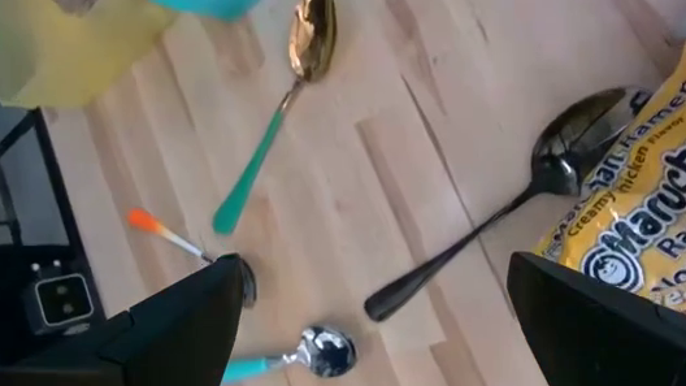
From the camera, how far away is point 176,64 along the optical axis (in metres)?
0.37

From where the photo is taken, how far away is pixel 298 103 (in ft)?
1.04

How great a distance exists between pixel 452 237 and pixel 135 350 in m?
0.23

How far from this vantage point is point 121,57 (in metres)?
0.38

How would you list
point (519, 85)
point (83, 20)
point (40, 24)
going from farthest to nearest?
point (40, 24)
point (83, 20)
point (519, 85)

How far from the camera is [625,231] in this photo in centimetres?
18.0

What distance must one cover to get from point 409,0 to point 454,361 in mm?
235

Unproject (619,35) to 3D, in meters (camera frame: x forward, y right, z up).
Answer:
(0.227, 0.148, 0.084)

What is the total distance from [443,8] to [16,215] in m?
2.35

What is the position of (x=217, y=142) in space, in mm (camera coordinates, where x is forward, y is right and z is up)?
(350, -103, 41)

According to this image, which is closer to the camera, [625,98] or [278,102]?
[625,98]

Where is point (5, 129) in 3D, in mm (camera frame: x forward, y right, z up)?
(2011, -1602, 302)

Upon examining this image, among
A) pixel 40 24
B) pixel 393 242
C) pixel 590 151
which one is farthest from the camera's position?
pixel 40 24

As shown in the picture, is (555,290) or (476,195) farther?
(476,195)

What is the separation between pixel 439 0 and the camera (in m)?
0.27

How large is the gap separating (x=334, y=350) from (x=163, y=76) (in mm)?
275

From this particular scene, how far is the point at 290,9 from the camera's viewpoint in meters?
0.32

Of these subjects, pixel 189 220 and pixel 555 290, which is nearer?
pixel 555 290

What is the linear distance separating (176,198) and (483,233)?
0.849 feet

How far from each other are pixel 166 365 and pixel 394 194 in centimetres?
22.6

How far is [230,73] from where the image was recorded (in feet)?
1.13

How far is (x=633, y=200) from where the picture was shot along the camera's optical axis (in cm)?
18.3

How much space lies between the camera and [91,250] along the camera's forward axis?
0.42 m
